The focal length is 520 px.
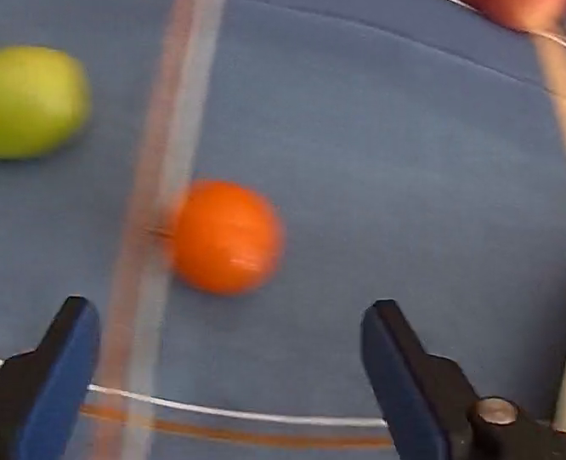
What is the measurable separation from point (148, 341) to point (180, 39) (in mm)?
124

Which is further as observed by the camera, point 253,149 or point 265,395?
point 253,149

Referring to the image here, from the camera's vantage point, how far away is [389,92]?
226mm

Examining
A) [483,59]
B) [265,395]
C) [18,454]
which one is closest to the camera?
[18,454]

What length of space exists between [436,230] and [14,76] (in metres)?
0.171

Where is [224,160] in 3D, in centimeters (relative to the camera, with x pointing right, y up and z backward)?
(-2.2, 2.6, -19.5)

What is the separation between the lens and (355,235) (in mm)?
200

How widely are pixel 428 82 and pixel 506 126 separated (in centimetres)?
4.5

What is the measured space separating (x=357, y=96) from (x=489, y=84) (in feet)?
0.262

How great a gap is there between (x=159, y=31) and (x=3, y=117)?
0.082 meters

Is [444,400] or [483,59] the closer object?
[444,400]

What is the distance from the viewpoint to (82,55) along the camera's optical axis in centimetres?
19.3

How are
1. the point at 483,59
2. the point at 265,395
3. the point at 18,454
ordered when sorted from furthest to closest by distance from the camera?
1. the point at 483,59
2. the point at 265,395
3. the point at 18,454

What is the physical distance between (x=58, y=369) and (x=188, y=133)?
12.6cm

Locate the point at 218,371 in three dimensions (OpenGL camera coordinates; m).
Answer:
(-0.021, -0.048, -0.171)

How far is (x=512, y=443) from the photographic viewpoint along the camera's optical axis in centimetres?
7.2

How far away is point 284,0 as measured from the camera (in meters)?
0.229

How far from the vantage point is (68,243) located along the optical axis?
0.170 metres

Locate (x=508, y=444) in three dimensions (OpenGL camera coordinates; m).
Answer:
(0.036, -0.034, -0.072)

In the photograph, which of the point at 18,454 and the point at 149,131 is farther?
the point at 149,131

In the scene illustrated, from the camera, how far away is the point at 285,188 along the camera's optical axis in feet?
0.651

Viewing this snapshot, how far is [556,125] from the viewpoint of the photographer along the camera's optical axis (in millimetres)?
248

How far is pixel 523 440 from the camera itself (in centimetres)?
7.2
